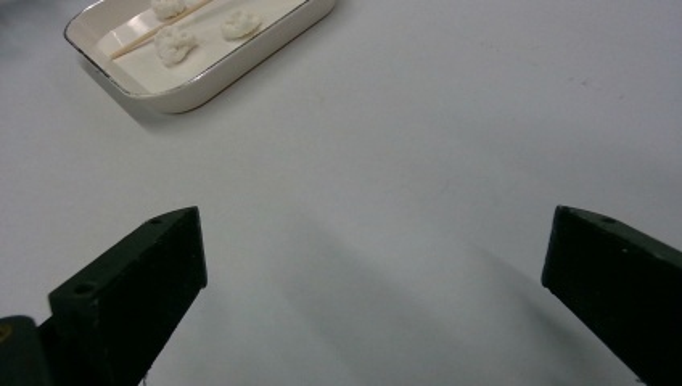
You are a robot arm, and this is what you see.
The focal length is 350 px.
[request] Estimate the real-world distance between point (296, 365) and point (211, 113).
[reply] 5.2 in.
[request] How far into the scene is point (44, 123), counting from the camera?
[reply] 8.1 in.
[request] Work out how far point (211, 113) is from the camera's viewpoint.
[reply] 7.2 in.
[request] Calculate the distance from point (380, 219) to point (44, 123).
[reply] 8.3 in.
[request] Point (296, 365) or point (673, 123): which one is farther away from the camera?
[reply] Point (673, 123).
